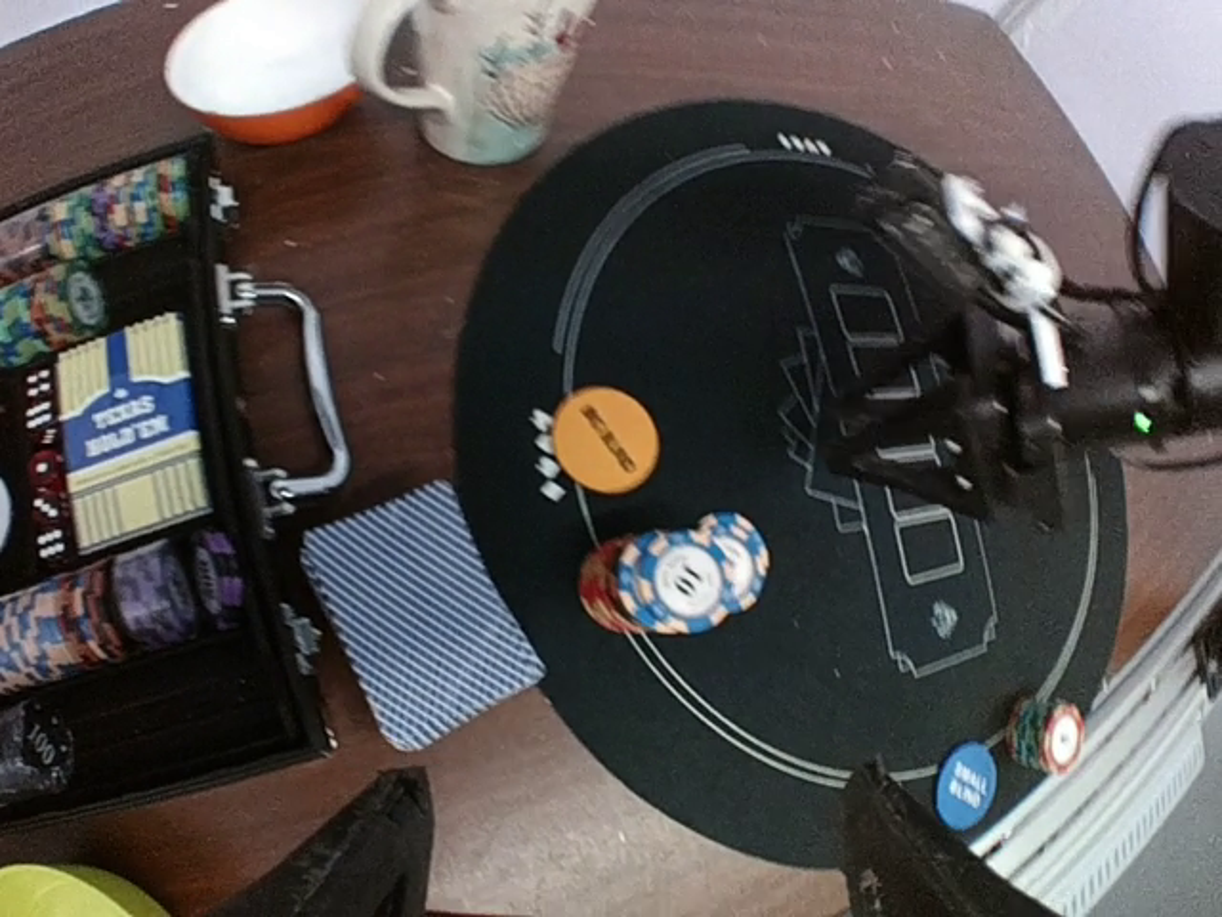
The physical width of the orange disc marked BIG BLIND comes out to 4.7 cm.
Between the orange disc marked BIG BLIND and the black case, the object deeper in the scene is the orange disc marked BIG BLIND.
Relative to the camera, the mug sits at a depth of 24.0 cm.
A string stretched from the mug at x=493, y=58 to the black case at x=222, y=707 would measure 29.8 cm.
